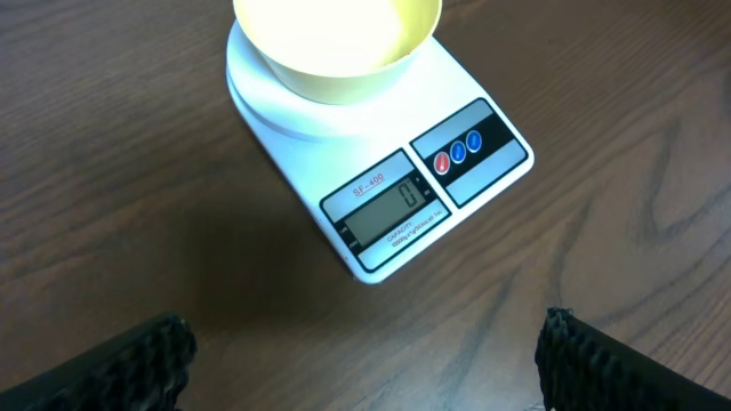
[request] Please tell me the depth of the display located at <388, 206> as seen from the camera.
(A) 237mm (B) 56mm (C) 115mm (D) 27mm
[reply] A
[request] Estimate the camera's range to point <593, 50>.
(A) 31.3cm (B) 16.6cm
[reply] A
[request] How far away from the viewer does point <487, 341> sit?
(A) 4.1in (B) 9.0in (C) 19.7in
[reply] B
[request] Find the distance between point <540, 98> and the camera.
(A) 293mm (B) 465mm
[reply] A
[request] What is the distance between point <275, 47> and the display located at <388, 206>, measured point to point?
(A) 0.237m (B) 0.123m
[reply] B
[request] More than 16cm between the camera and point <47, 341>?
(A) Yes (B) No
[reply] A
